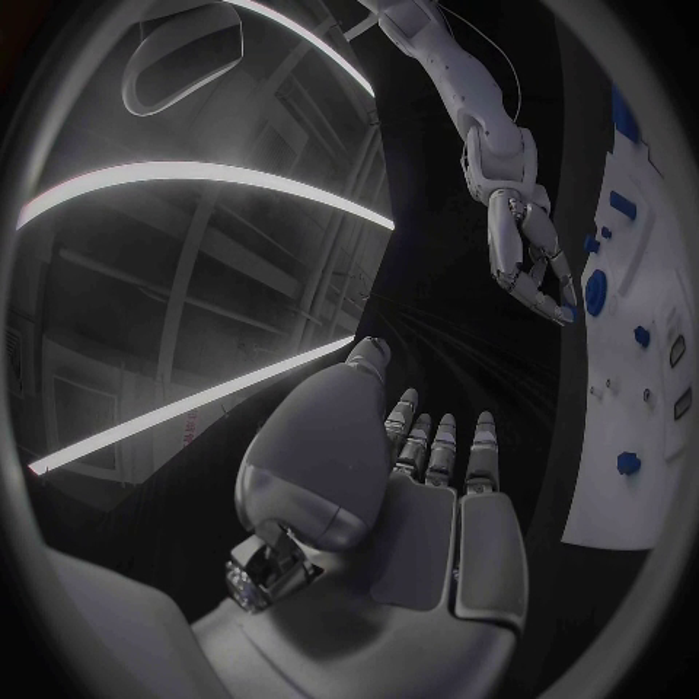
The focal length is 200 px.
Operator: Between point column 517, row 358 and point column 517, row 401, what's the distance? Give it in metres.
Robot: roughly 0.186 m
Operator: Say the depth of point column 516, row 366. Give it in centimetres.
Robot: 80.5 cm or so.
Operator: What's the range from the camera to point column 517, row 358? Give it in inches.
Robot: Point column 517, row 358 sits about 31.8 in away.
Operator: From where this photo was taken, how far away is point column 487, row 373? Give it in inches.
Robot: Somewhere near 34.7 in.
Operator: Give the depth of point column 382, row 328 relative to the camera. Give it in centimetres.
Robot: Its depth is about 146.1 cm.
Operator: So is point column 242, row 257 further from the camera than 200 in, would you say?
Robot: No
